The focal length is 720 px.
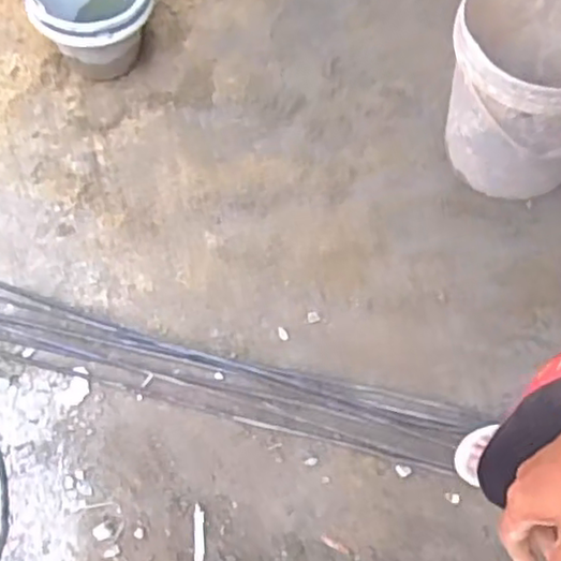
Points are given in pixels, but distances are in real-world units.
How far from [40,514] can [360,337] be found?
2.107 feet

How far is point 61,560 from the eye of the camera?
3.971ft

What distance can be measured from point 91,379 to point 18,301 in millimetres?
229

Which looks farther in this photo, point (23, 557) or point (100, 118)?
point (100, 118)

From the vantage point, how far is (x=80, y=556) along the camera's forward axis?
1213mm

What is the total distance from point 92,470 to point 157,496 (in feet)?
0.416

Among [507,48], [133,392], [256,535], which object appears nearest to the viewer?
[256,535]

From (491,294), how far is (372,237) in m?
0.271

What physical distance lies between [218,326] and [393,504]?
46.4cm

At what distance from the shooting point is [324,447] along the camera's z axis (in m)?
1.271

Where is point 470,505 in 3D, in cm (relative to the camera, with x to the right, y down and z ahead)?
(31.8, 37.8, 119.5)

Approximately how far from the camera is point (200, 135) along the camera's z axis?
65.14 inches

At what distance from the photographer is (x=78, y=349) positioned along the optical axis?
4.553 feet

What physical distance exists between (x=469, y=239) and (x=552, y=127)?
0.315 metres

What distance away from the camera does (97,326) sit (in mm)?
1395

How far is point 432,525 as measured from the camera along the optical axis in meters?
1.190

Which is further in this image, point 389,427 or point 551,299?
point 551,299

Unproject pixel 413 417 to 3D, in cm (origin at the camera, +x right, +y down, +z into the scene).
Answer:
(23.7, 24.5, 127.6)

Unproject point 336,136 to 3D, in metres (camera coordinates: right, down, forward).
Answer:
(0.131, -0.332, 1.683)

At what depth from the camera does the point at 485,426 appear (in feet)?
3.996

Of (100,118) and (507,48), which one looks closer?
(507,48)

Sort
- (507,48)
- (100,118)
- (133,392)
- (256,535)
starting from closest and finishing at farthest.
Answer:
(256,535)
(133,392)
(507,48)
(100,118)

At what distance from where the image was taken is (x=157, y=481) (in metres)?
1.271
